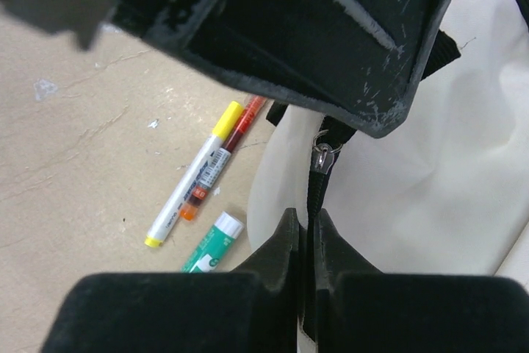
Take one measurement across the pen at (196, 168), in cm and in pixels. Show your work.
Actual span ~ 12.2 cm
Edges: (149, 246), (237, 103)
Span in the image = sqrt((237 - 149)**2 + (246 - 103)**2) = 168 px
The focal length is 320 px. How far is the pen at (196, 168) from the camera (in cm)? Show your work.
Distance = focal length * actual span / span in the image = 320 * 12.2 / 168 = 23.2 cm
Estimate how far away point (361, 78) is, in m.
0.082
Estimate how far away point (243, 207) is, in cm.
24.3
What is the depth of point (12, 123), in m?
0.234
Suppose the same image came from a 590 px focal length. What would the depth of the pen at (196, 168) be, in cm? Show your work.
Distance = focal length * actual span / span in the image = 590 * 12.2 / 168 = 42.8 cm
